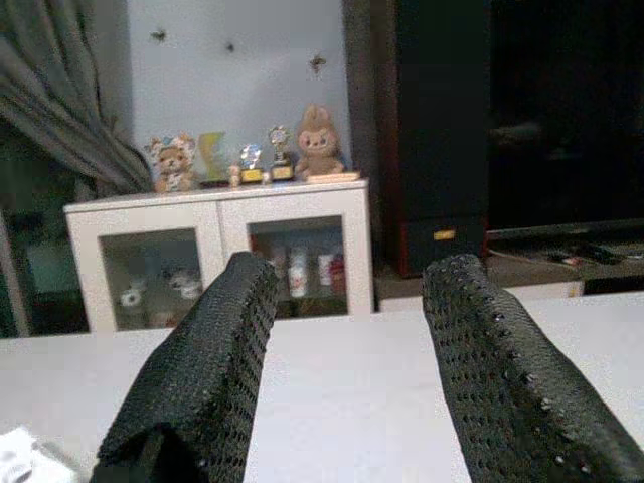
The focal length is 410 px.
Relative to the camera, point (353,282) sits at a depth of 1024 mm.
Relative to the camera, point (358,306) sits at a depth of 1036 mm.
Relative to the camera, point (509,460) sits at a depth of 64 mm.
